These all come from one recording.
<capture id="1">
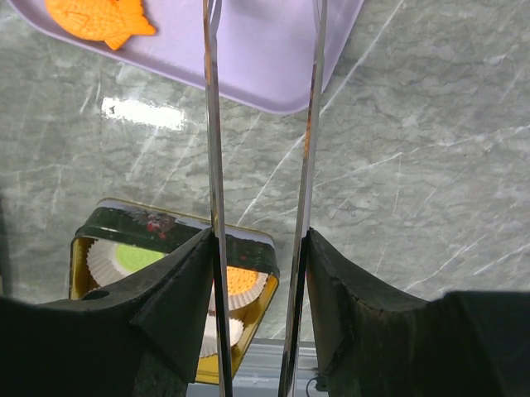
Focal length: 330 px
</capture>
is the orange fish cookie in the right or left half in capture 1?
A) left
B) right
A

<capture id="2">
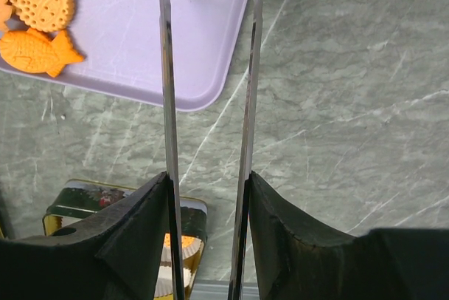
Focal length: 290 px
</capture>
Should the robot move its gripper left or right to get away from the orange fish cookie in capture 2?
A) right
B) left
A

